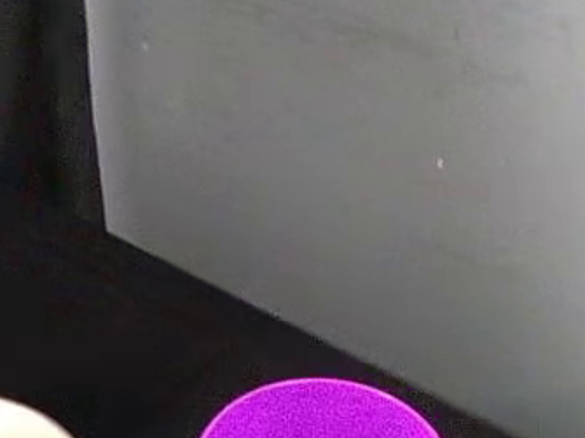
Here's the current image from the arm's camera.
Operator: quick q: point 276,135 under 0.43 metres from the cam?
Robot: No.
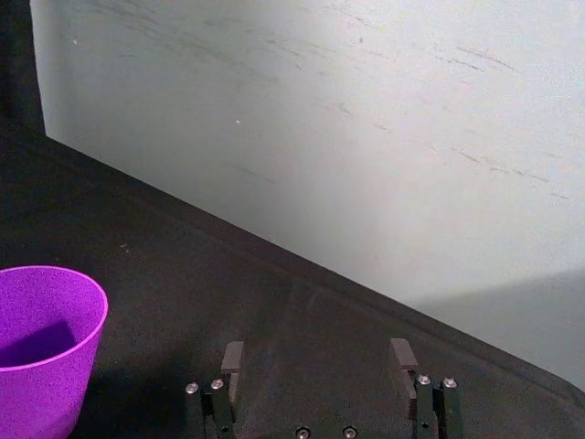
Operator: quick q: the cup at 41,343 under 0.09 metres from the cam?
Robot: No.
